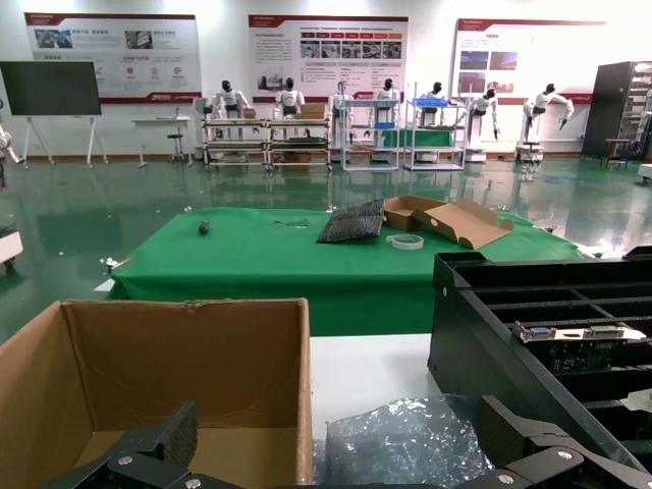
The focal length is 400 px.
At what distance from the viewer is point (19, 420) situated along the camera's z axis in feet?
1.099

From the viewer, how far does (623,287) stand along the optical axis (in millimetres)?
485

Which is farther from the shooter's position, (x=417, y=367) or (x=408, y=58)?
(x=408, y=58)

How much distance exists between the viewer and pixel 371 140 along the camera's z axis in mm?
7214

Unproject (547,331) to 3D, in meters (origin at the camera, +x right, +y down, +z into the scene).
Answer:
(0.192, 0.076, 0.340)

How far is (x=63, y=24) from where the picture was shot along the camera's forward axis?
6834mm

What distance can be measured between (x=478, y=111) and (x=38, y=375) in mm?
7971

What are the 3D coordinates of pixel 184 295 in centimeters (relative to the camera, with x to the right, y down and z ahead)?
(-30.9, 11.8, 89.1)

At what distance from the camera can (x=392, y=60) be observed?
7.469 meters

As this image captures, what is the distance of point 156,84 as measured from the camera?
726.0 centimetres

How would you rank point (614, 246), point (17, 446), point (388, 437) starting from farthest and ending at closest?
point (614, 246) > point (388, 437) > point (17, 446)

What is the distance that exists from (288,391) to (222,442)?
0.287 feet

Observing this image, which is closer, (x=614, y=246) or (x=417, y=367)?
(x=417, y=367)

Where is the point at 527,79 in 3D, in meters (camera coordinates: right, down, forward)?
(3.911, -3.128, 7.600)

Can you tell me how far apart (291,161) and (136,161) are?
3.072 m

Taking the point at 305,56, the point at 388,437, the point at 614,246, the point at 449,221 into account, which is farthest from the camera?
the point at 305,56

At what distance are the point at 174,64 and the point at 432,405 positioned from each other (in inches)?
317.42

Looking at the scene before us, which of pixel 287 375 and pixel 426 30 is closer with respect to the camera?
pixel 287 375

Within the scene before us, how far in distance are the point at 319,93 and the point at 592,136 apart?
5.378m

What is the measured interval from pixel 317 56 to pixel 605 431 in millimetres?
7955

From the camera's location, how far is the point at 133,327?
1.287 feet

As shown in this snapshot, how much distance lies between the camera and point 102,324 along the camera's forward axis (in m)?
0.392

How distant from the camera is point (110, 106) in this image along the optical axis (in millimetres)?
7299
